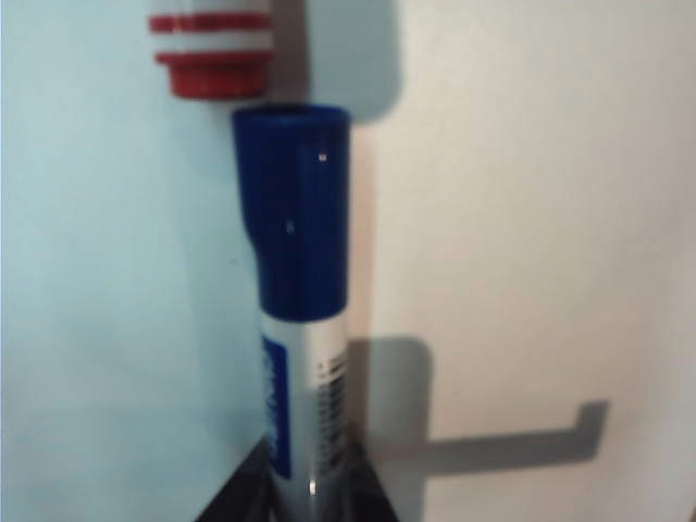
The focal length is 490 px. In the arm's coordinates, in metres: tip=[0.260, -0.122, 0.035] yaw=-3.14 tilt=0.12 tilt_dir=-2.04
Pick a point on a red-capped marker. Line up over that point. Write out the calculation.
Red-capped marker: pixel (212, 54)
Where the gripper would land: (308, 460)
Gap right in the picture ≈ -0.011 m
Gap up in the picture ≈ 0.071 m
Picture right, in the arm's axes = (cos(yaw), sin(yaw)) = (cos(-3.14), sin(-3.14)) = (-1.000, -0.002)
Picture up, in the arm's axes = (-sin(yaw), cos(yaw)) = (0.002, -1.000)
Move = gap right × picture right + gap up × picture up = -0.011 × (-1.000, -0.002) + 0.071 × (0.002, -1.000) = (0.011, -0.071) m
New position = tip + move = (0.260, -0.122) + (0.011, -0.071) = (0.271, -0.193) m
Length of the move = √(0.011² + (-0.071)²) = 0.072 m
Lined up before the move (within 0.02 m)? 0.072 ≥ 0.02, so no
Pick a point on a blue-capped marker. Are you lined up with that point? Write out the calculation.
Blue-capped marker: pixel (294, 230)
Where the gripper would land: (308, 460)
Gap right in the picture ≈ -0.002 m
Gap up in the picture ≈ 0.049 m
Picture right, in the arm's axes = (cos(yaw), sin(yaw)) = (cos(-3.14), sin(-3.14)) = (-1.000, -0.002)
Picture up, in the arm's axes = (-sin(yaw), cos(yaw)) = (0.002, -1.000)
Move = gap right × picture right + gap up × picture up = -0.002 × (-1.000, -0.002) + 0.049 × (0.002, -1.000) = (0.002, -0.049) m
New position = tip + move = (0.260, -0.122) + (0.002, -0.049) = (0.262, -0.171) m
Length of the move = √(0.002² + (-0.049)²) = 0.049 m
Lined up (within 0.02 m)? 0.049 ≥ 0.02, so no
